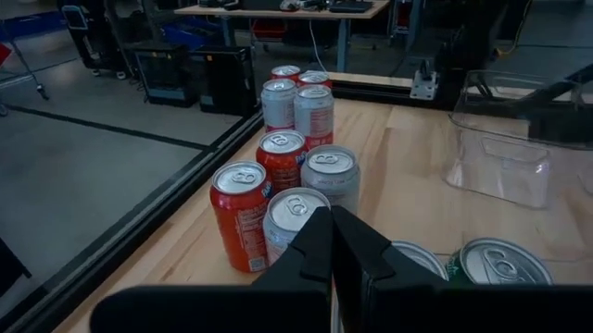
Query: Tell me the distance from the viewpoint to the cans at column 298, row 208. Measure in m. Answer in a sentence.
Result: The distance between the lens and the cans at column 298, row 208 is 0.263 meters.
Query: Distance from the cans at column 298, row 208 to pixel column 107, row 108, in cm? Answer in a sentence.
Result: The distance separating pixel column 107, row 108 and the cans at column 298, row 208 is roughly 333.0 centimeters.
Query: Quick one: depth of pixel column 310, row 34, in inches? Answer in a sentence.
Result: Pixel column 310, row 34 appears at a camera distance of 113.3 inches.
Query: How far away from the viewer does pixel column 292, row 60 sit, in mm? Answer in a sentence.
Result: Pixel column 292, row 60 appears at a camera distance of 3429 millimeters.
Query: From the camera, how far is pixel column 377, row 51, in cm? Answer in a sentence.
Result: From the lens, pixel column 377, row 51 is about 373.7 centimeters away.
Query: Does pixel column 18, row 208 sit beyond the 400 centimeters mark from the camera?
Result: no
